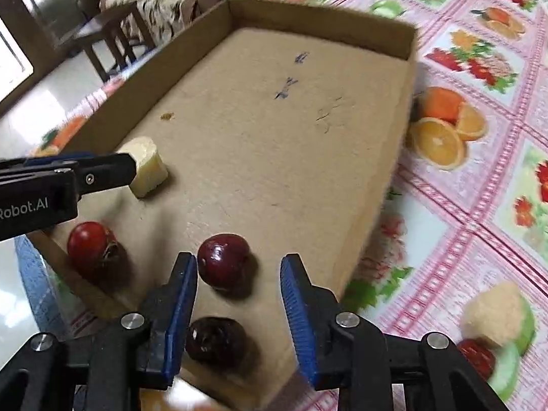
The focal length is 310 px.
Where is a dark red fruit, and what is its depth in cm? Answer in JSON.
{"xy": [217, 341], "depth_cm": 12.3}
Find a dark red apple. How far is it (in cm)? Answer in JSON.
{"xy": [222, 254], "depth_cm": 15.0}
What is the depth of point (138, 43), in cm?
194.0
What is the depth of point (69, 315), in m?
0.17
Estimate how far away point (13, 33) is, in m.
2.07
